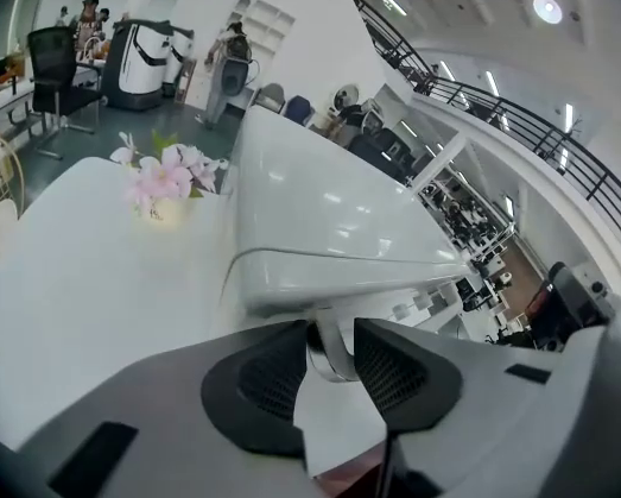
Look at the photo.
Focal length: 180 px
Relative to the spot at (178, 197), the spot at (201, 130) is further back by 1.58 m.
The camera is separated from the spot at (334, 108) by 2.82 m.
From where the picture was taken, the spot at (258, 83) is about 2.23 m away.
From the lens, the spot at (198, 233) is about 0.35 m away.
Measured from the camera, the farther of the spot at (271, 105) and the spot at (219, 112) is the spot at (271, 105).
A string stretched from the spot at (178, 197) to the spot at (334, 108) would measure 3.72 m.
Going straight from the spot at (201, 130) to the spot at (258, 83) covers 1.39 m.
The spot at (219, 112) lies at a distance from the spot at (198, 233) of about 2.53 m.
